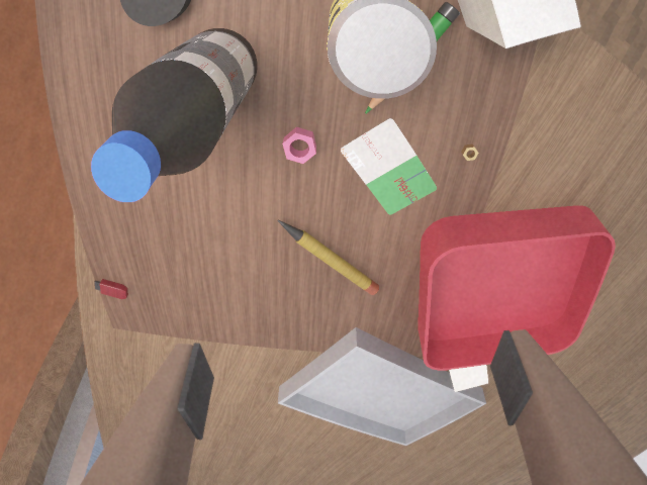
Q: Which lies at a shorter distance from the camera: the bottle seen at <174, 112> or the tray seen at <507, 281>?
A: The bottle.
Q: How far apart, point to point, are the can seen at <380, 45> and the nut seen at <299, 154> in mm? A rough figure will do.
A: 182 mm.
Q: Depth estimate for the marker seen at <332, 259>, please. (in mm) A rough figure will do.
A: 418 mm.
